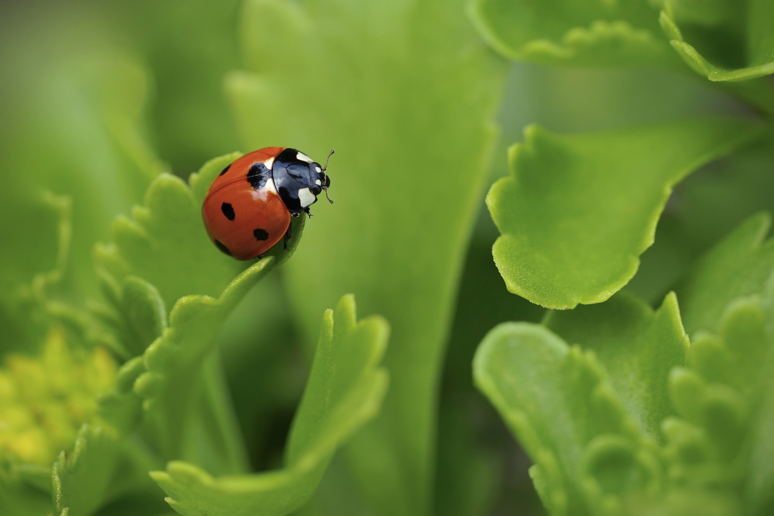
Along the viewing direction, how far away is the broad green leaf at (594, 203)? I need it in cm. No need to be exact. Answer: 6 centimeters
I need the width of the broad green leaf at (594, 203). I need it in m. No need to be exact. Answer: 0.01 meters
